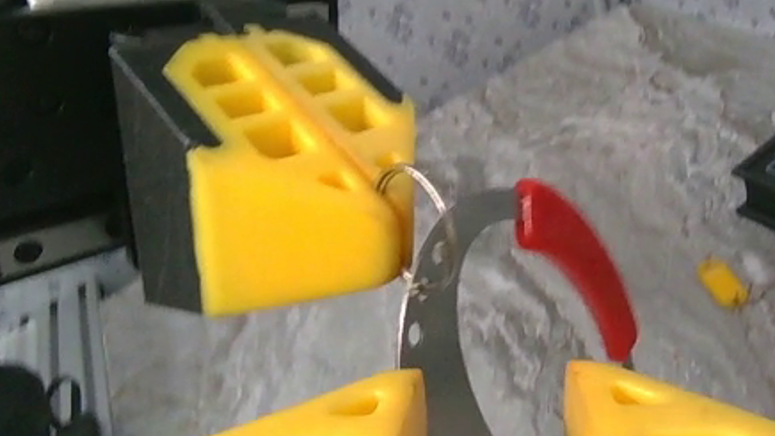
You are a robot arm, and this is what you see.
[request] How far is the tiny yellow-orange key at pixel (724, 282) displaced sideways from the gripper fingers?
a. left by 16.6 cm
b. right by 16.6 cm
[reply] b
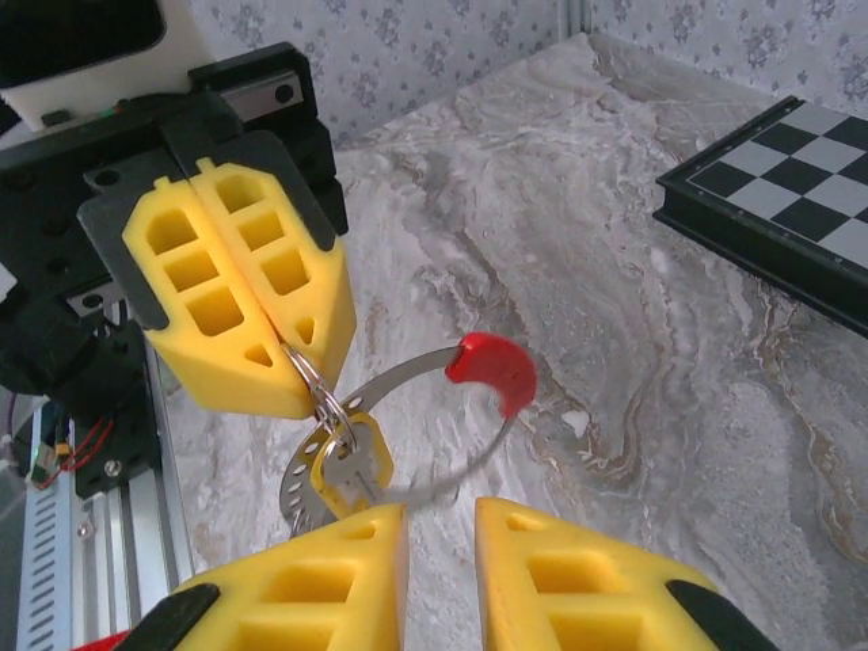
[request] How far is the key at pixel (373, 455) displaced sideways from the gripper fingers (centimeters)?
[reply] left by 1.7 cm
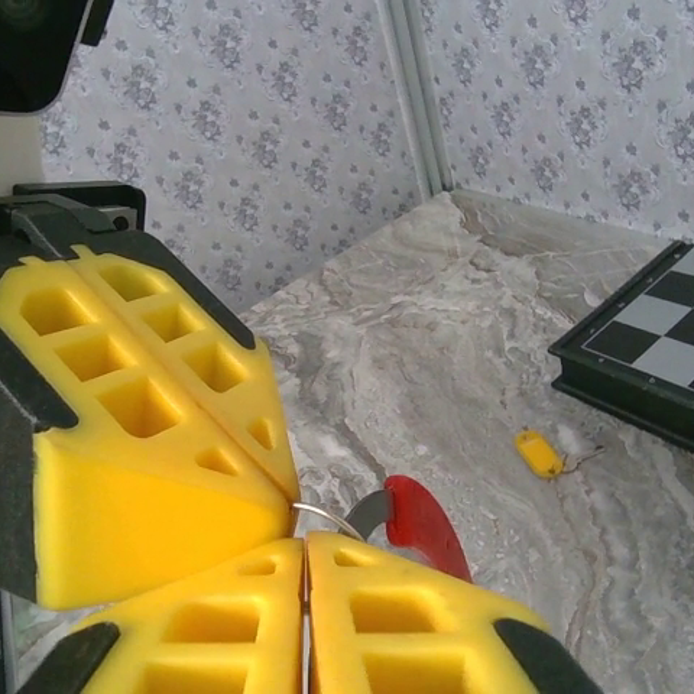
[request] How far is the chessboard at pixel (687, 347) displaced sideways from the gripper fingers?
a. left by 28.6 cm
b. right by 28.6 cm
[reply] b
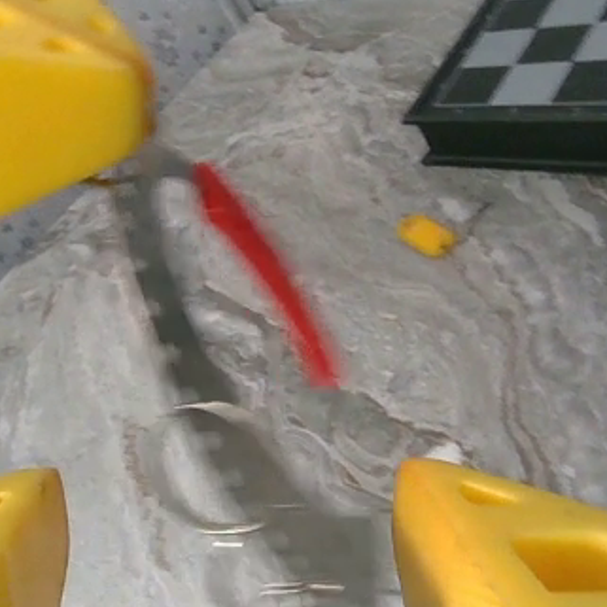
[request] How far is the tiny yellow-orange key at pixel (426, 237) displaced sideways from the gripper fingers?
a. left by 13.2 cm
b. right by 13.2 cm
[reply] b
